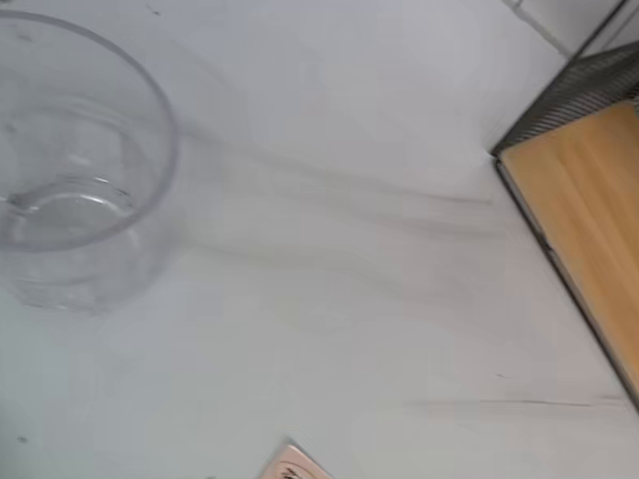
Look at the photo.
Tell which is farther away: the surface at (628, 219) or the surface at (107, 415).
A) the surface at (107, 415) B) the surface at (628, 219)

B)

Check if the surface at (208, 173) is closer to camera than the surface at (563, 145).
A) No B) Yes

B)

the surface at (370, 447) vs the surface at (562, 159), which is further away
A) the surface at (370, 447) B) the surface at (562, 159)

B)

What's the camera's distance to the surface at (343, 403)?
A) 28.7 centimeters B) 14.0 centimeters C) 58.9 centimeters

A)

